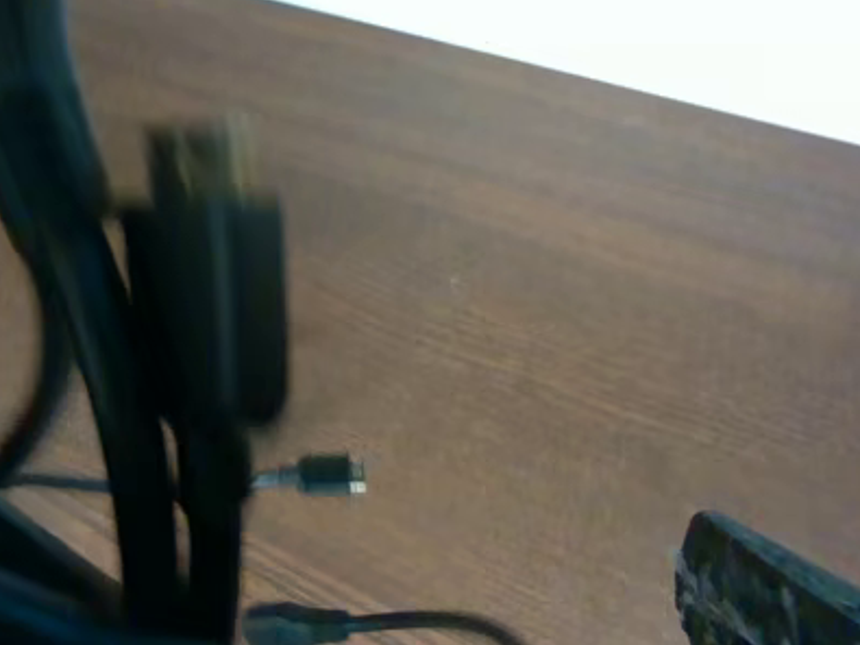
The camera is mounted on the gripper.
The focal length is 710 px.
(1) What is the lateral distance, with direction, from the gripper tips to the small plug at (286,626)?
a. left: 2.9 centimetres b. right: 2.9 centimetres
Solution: a
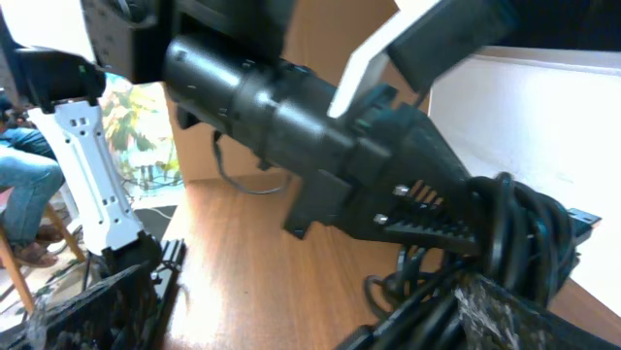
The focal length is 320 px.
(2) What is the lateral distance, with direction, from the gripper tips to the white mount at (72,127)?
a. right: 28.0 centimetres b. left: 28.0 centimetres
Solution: b
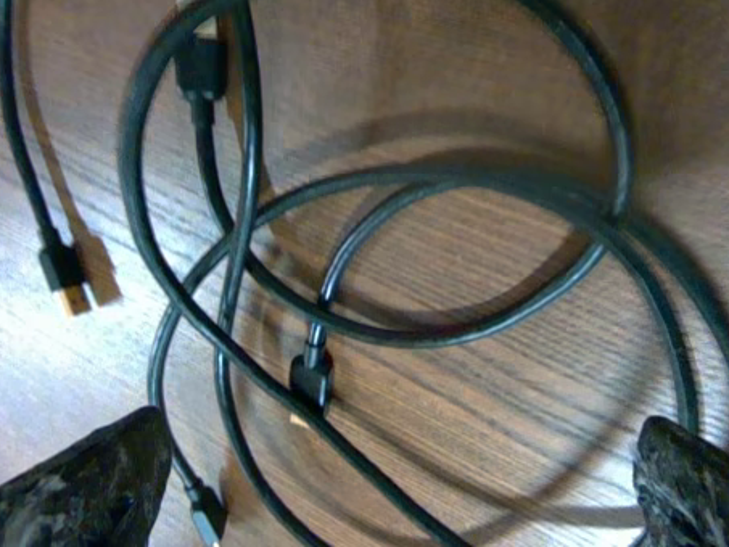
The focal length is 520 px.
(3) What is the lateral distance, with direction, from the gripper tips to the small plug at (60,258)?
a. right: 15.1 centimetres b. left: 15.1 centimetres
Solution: b
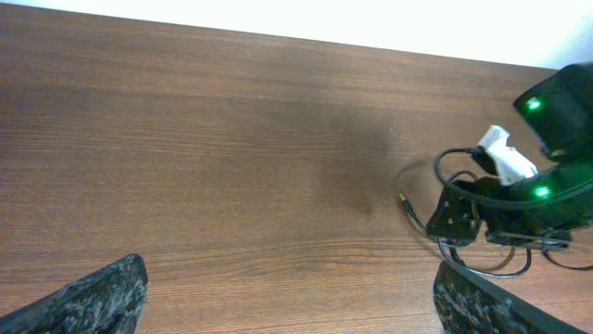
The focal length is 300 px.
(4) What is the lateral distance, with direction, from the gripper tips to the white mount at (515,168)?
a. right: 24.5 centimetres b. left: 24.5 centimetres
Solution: a
